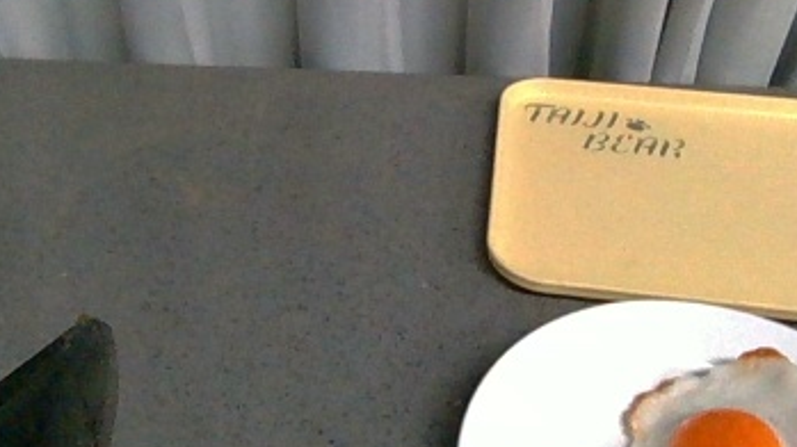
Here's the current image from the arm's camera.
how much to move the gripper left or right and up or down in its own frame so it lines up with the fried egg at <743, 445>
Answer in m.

It's 0.126 m to the right and 0.201 m down in the gripper's frame.

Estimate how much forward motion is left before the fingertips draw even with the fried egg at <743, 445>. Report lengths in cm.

It's 17.1 cm.

